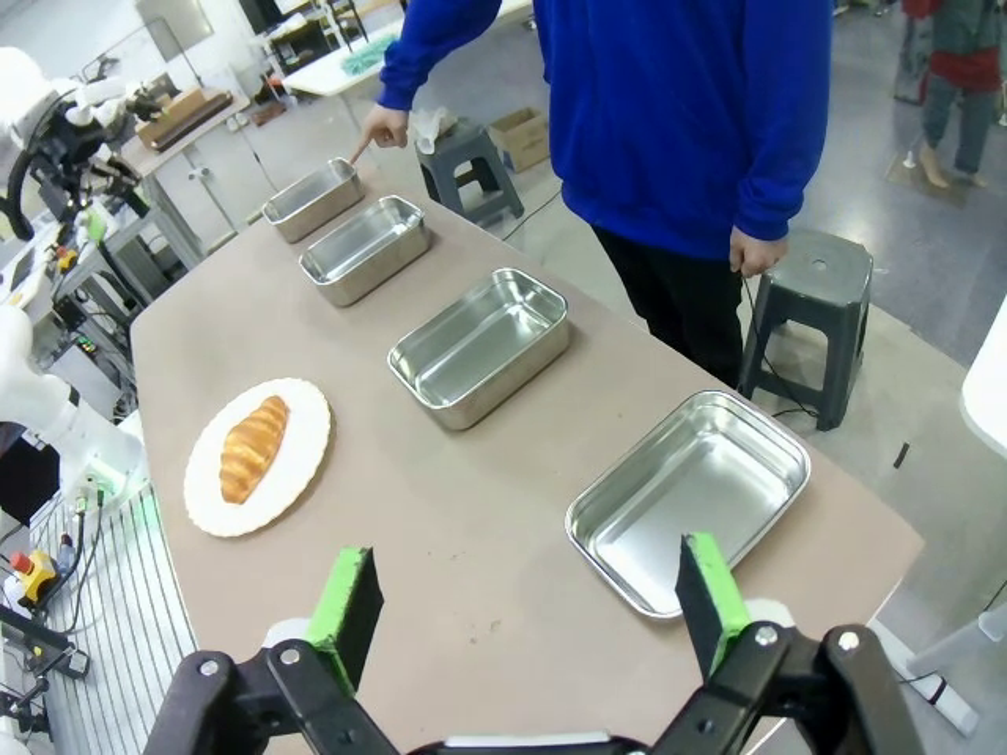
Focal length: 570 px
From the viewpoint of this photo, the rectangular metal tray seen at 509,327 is 663 millimetres away.
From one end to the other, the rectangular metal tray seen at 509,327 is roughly 190 millimetres.
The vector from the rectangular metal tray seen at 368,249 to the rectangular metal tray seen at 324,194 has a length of 173 millimetres.
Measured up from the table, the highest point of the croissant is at 42 millimetres.
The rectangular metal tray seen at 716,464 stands 44 millimetres high.
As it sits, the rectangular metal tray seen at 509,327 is 52 millimetres tall.
